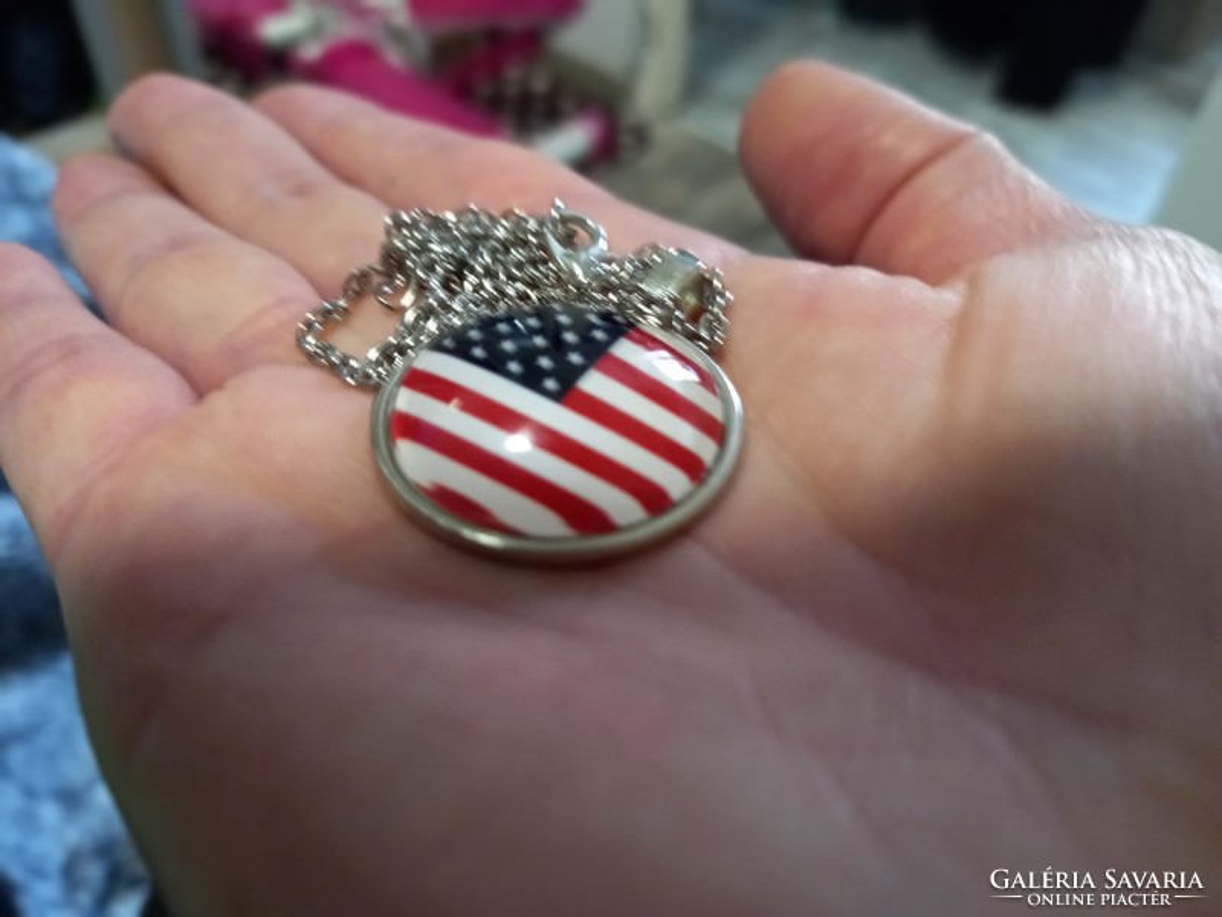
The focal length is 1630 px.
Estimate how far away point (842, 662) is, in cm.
12.2
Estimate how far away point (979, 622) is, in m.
0.124
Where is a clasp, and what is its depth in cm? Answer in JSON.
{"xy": [575, 242], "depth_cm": 15.6}
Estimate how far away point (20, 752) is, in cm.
15.5
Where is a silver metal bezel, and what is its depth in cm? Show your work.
Pixel: (573, 543)
Edge pixels: (396, 497), (732, 473)
Size in the image = √((732 − 396)² + (497 − 473)²) = 337 px
Actual size ≈ 2.7 cm
Distance = focal length × actual size ÷ size in the image = 1630 × 2.7 ÷ 337 = 13.1 cm
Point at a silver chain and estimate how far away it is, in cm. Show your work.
Pixel: (510, 280)
Edge pixels: (300, 323), (718, 271)
Size in the image = √((718 − 300)² + (323 − 271)²) = 421 px
Actual size ≈ 3.9 cm
Distance = focal length × actual size ÷ size in the image = 1630 × 3.9 ÷ 421 = 15.1 cm
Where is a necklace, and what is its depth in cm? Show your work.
Pixel: (541, 382)
Edge pixels: (342, 294), (730, 468)
Size in the image = √((730 − 342)² + (468 − 294)²) = 425 px
Actual size ≈ 3.5 cm
Distance = focal length × actual size ÷ size in the image = 1630 × 3.5 ÷ 425 = 13.4 cm
